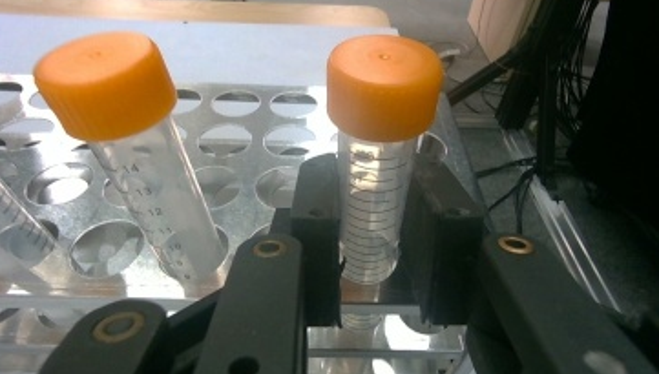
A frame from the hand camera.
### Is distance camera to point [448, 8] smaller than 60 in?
Nope.

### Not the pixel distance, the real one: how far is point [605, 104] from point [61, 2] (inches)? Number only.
46.2

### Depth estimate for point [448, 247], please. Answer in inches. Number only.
3.0

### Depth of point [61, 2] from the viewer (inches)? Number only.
17.2

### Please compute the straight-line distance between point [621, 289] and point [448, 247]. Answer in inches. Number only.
46.7

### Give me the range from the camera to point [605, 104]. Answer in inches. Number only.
40.2

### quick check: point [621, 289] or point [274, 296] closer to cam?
point [274, 296]

